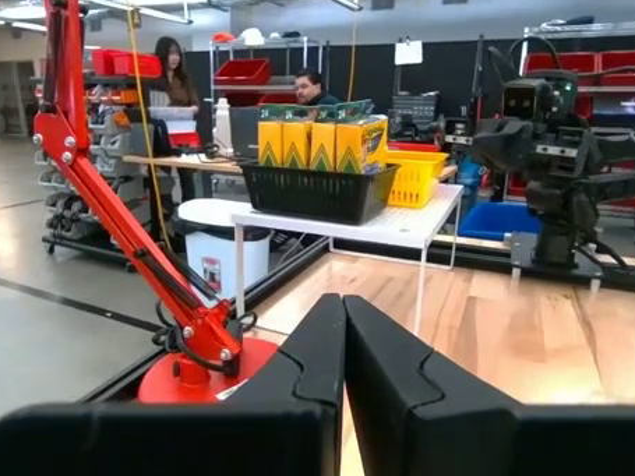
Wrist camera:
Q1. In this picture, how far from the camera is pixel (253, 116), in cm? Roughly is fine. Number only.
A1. 246

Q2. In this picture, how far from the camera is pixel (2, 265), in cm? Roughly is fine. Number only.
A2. 293

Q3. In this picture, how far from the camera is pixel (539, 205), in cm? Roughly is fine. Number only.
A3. 69

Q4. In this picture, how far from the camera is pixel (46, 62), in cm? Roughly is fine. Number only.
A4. 36

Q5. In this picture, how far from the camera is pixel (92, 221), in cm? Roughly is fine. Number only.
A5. 295

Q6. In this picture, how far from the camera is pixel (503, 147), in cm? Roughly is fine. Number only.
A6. 55

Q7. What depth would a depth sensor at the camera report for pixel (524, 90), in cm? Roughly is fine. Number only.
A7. 58

